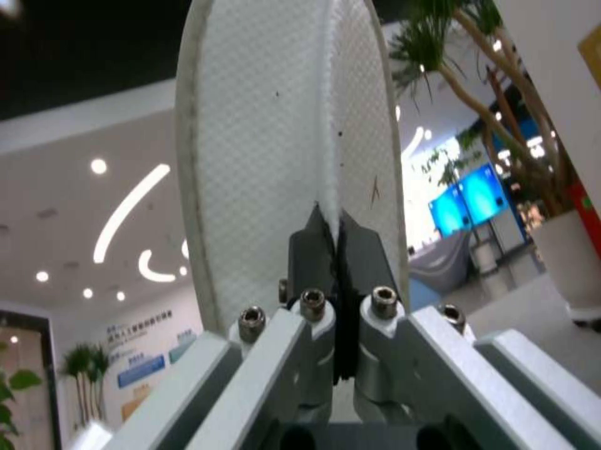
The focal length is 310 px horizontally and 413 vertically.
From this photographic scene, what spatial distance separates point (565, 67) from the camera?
1.22m

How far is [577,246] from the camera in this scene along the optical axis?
148.4 centimetres

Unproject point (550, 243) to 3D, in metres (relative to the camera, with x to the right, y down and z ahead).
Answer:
(1.329, 0.076, 1.578)

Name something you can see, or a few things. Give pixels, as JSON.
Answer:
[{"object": "slipper", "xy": [281, 155]}]

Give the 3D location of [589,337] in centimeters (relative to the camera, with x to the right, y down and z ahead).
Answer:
(134.7, 39.6, 138.6)

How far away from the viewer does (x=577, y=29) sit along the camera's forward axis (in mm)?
1154

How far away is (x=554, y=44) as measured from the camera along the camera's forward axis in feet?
4.06

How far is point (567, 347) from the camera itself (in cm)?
140.3

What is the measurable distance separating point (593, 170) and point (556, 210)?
1.514ft

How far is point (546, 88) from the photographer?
1.30 metres

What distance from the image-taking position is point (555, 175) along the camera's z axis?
63.48 inches

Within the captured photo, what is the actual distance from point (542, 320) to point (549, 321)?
0.264ft

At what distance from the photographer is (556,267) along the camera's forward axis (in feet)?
5.20
